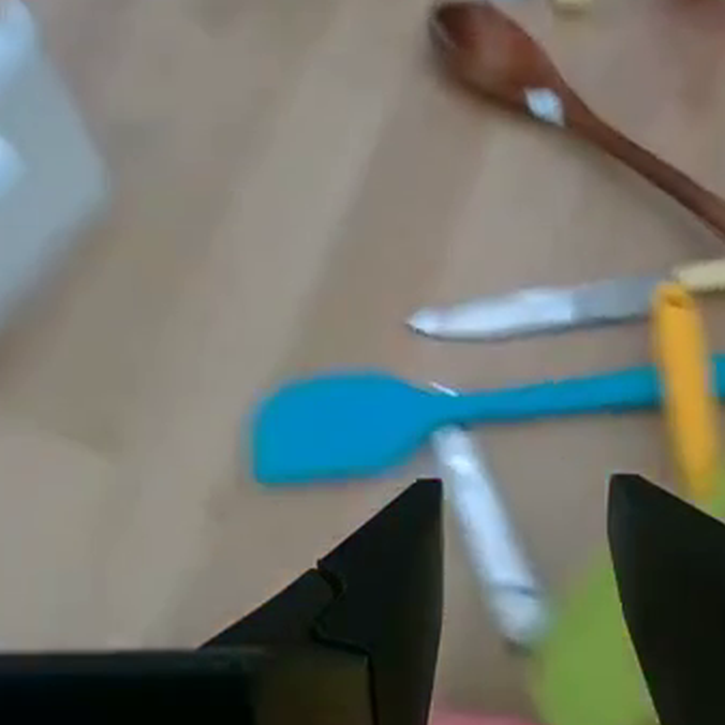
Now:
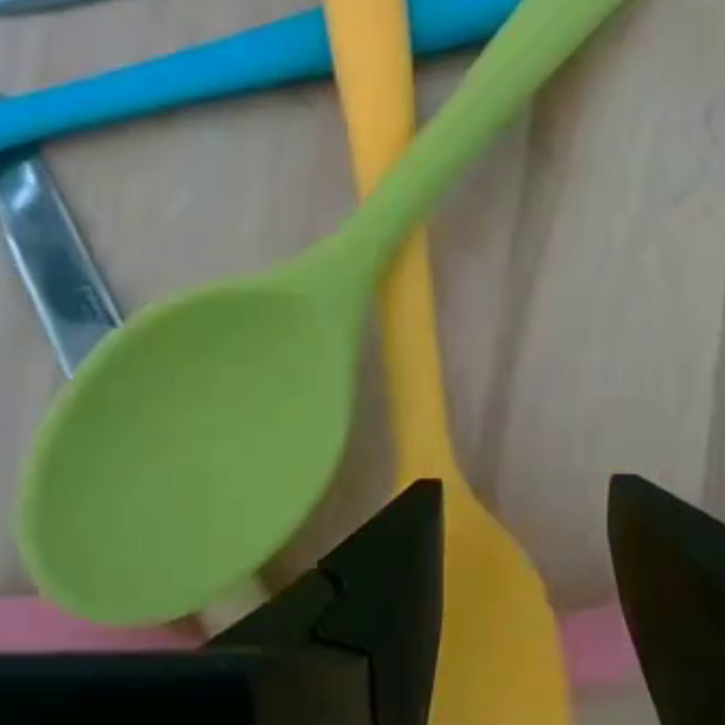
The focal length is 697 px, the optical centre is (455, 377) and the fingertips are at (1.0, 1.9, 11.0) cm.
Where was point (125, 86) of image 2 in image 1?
[522, 398]
